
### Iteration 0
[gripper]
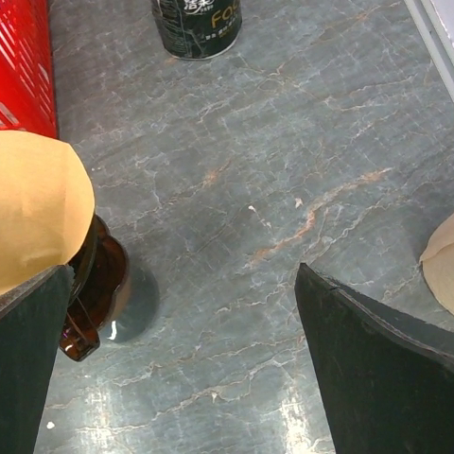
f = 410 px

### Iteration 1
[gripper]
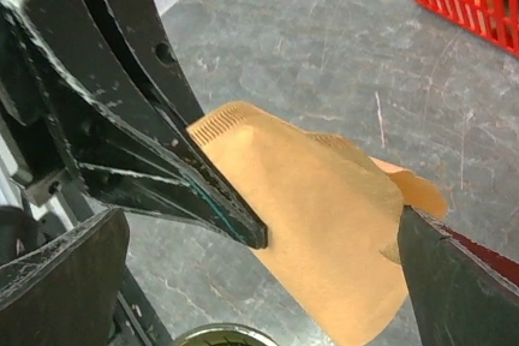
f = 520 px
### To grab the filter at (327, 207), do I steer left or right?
I'd say right.


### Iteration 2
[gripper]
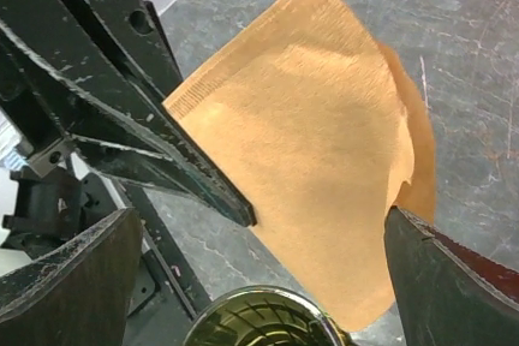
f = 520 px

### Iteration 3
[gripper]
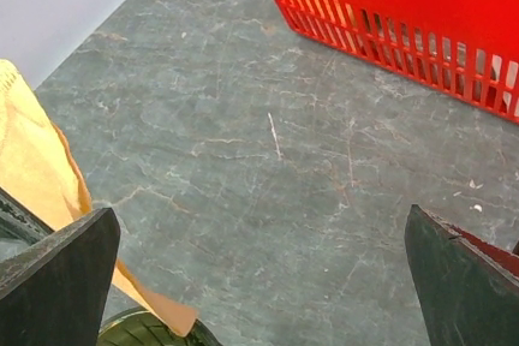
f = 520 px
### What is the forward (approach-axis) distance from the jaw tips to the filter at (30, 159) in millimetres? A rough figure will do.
Still 18 millimeters.

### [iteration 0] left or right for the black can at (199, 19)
That's right.

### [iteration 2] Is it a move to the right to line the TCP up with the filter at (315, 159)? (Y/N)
Y

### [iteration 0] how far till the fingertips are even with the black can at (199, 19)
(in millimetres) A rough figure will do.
Approx. 364 millimeters.

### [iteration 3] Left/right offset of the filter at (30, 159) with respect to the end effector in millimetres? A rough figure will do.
Just about 69 millimeters left.

